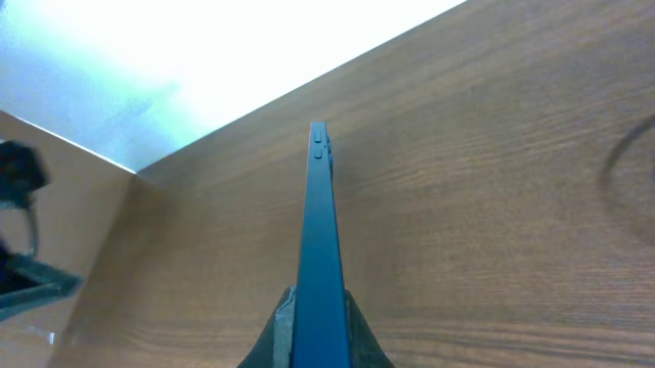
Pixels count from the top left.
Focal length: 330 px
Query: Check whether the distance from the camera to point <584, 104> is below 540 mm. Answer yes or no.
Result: Yes.
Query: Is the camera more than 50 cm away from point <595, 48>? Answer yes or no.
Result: No.
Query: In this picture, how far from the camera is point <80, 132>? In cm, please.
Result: 76.7 cm.
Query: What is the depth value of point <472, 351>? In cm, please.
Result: 23.8 cm.
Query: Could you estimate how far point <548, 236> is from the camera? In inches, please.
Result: 9.6 in.
